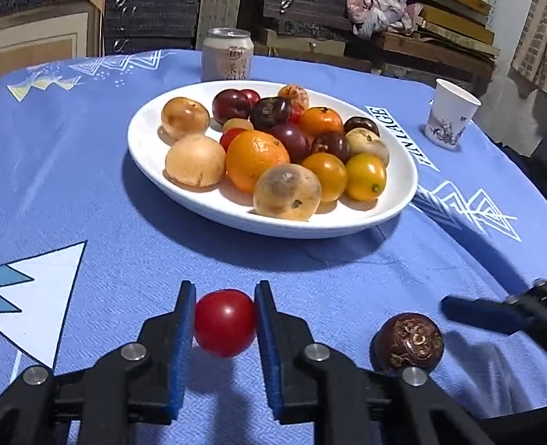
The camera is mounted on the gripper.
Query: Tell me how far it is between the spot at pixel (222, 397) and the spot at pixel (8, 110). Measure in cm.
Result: About 43.3 centimetres apart.
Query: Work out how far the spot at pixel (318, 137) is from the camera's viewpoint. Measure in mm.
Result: Looks like 270 millimetres.
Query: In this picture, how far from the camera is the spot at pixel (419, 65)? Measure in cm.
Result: Roughly 125.1 centimetres from the viewpoint.
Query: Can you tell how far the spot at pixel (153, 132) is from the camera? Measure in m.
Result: Looks like 0.264 metres.
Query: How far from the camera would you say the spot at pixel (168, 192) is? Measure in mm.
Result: I'd say 188 millimetres.
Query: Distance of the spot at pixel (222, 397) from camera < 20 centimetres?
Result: Yes.
